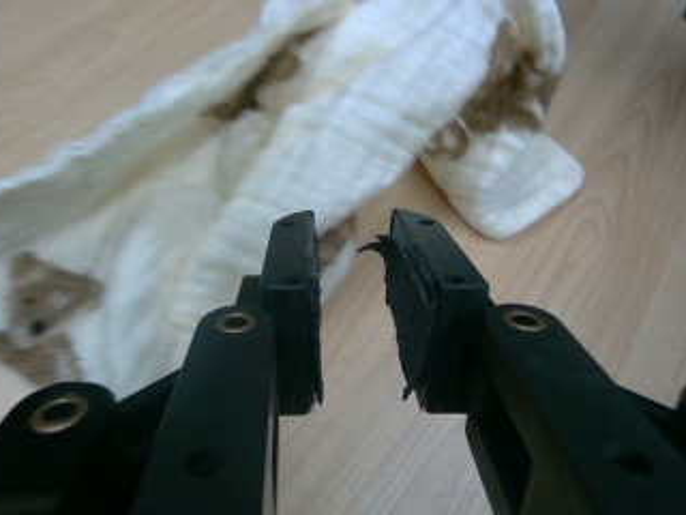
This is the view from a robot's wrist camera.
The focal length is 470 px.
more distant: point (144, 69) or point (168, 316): point (144, 69)
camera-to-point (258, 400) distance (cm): 6.0
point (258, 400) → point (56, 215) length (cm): 14.4
